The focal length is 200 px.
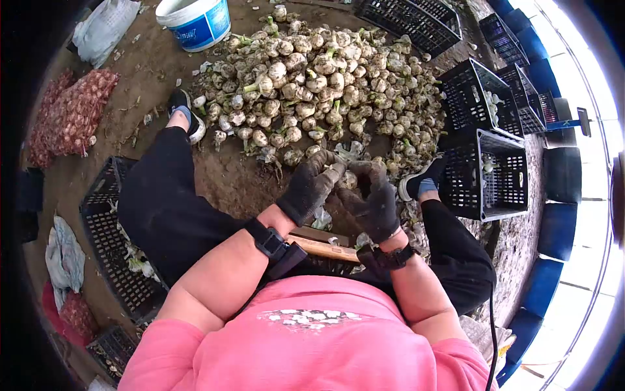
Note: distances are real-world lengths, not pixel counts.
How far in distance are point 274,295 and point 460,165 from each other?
701mm

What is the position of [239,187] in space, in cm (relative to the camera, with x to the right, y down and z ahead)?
(-25.1, -4.6, 57.8)

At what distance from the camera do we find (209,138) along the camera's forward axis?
0.539 metres

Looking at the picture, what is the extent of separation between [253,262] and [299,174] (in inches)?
5.68

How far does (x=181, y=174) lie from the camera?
1.143 ft

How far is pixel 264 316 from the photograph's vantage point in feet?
0.620

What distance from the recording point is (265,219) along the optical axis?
275mm

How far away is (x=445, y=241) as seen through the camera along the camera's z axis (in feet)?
1.411

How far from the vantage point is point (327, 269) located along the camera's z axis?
46.5cm

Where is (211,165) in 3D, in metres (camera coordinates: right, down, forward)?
(-0.347, -0.115, 0.553)

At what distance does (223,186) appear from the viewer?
565mm

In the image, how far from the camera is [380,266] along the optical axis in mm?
346

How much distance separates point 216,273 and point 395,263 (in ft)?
0.923

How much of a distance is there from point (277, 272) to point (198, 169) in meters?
0.460

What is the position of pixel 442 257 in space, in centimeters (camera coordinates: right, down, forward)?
(29.5, 13.6, 41.3)

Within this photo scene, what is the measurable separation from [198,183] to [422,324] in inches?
27.27

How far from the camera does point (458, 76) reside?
53.3 centimetres
